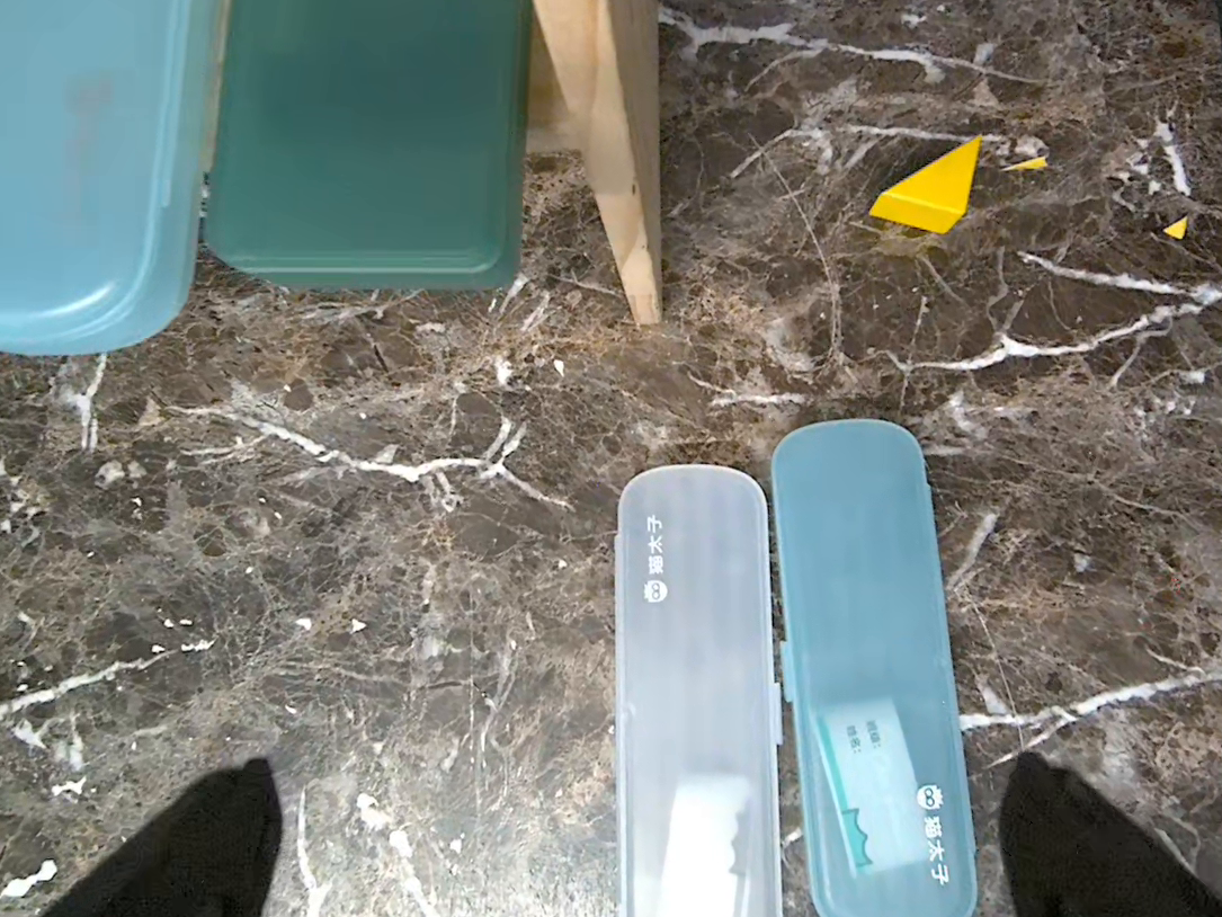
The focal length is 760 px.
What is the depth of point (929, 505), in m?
0.37
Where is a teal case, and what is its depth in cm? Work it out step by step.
Location: (868, 673)
Edge pixels: (786, 693), (952, 672)
Apparent size = sqrt((952 - 786)**2 + (693 - 672)**2) = 167 px
Physical size ~ 7.7 cm
Depth = focal length * physical size / apparent size = 760 * 7.7 / 167 = 35.0 cm
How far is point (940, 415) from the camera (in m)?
0.39
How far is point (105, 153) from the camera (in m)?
0.19
